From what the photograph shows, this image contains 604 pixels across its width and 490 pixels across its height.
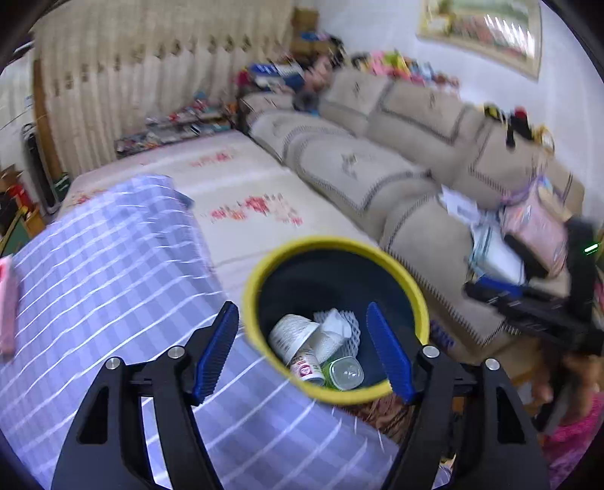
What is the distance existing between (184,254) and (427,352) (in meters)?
0.281

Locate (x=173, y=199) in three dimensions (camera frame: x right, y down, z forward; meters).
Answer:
(-0.188, -0.073, 0.306)

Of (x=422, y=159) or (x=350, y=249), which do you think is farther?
(x=422, y=159)

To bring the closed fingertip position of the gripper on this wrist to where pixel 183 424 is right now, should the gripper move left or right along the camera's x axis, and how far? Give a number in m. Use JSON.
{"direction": "left", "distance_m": 0.030}

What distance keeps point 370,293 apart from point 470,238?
0.641 meters

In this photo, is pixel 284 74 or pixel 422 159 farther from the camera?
pixel 284 74

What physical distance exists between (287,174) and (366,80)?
1.032 metres

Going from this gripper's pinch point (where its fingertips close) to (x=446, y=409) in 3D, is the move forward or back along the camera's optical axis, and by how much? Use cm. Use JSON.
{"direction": "back", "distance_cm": 8.7}

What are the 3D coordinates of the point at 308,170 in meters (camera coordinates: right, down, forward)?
(0.053, -0.447, 1.278)

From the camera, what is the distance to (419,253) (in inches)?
31.56

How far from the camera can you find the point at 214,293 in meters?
0.257

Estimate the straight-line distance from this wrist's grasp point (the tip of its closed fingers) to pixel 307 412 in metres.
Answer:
0.086

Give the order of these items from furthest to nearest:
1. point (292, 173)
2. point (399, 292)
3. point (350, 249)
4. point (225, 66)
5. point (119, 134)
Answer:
point (225, 66)
point (119, 134)
point (292, 173)
point (350, 249)
point (399, 292)

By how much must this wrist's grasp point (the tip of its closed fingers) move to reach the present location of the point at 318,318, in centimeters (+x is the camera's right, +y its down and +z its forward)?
(3.5, 9.9, 30.0)

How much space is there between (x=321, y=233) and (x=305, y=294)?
2.337 feet

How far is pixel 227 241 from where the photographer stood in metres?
0.974

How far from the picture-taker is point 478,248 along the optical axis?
638 mm

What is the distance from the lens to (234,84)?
2.095 m

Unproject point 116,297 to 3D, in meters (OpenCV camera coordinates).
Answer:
(-0.183, 0.049, 0.175)

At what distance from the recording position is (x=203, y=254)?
29.3 cm

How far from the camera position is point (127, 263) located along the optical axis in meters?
0.205

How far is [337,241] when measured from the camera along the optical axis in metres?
0.340

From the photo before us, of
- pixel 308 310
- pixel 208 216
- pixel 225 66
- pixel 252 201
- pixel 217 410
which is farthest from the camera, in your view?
pixel 225 66

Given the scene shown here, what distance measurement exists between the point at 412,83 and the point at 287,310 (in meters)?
1.695

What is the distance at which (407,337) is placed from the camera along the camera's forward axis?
8.0cm

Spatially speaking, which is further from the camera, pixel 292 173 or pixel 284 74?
pixel 284 74

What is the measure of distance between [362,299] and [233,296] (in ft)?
1.770
